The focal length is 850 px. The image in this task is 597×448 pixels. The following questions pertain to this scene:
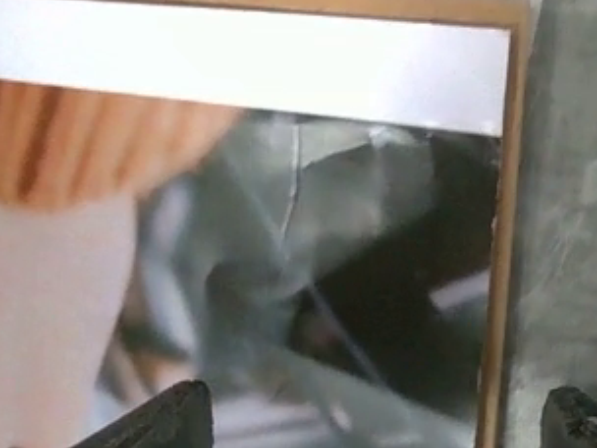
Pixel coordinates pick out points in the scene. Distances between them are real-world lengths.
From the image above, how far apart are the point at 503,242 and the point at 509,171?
0.012m

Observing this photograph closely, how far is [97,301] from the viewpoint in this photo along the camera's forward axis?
18.9 cm

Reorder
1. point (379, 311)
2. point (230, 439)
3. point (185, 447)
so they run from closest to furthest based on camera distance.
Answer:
point (185, 447) < point (379, 311) < point (230, 439)

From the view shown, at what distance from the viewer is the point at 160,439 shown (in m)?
0.120

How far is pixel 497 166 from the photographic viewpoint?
13.6cm

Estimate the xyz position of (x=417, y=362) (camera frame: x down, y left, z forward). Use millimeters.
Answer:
(26, -22, 156)

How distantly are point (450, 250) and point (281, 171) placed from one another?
0.117 feet

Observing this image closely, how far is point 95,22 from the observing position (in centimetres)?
16.8

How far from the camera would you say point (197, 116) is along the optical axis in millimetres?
165

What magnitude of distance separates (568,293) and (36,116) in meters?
0.111

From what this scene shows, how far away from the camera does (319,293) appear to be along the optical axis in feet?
0.534

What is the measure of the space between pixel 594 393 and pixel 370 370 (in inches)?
1.66

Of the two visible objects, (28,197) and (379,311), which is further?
(28,197)

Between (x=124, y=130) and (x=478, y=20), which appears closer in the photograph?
(x=478, y=20)

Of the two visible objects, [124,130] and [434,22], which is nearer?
[434,22]

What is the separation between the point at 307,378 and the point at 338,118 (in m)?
0.053

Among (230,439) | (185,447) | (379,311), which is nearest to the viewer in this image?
(185,447)

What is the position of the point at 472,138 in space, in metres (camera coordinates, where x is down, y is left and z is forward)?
(-0.014, -0.029, 0.138)

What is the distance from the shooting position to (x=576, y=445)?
0.111 metres

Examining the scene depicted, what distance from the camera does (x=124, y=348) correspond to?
189mm

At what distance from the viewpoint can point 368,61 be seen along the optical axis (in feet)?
0.472

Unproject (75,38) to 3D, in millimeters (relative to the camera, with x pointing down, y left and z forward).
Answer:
(-35, 41, 171)

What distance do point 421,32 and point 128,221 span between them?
7.5 centimetres
